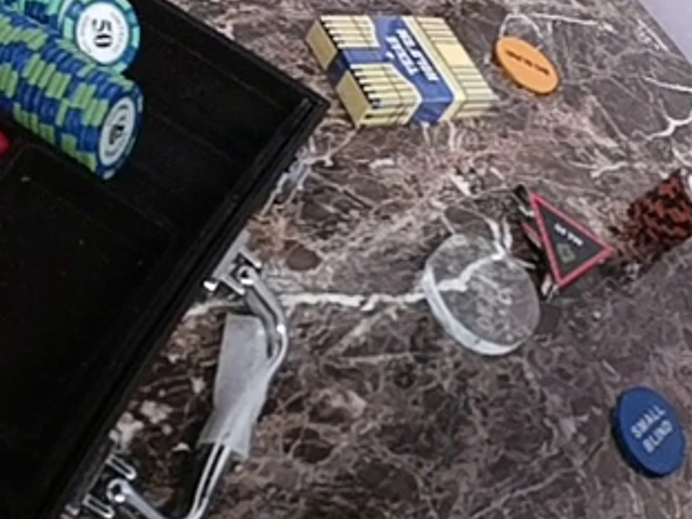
* **farther target (the spot at pixel (118, 154), the spot at pixel (198, 477)):** spot at pixel (118, 154)
* **farther target (the spot at pixel (662, 225), the spot at pixel (506, 253)):** spot at pixel (662, 225)
* **farther target (the spot at pixel (409, 247), the spot at pixel (76, 440)):** spot at pixel (409, 247)
* **distance camera to the spot at pixel (380, 34) (mm):** 407
* **est. distance the spot at pixel (409, 247) to the spot at pixel (380, 34) (mm):** 129
* **est. distance the spot at pixel (662, 225) to the spot at pixel (76, 440) (mm):** 366
* **the spot at pixel (118, 154) distance from the spot at pixel (506, 253) (mm):** 198
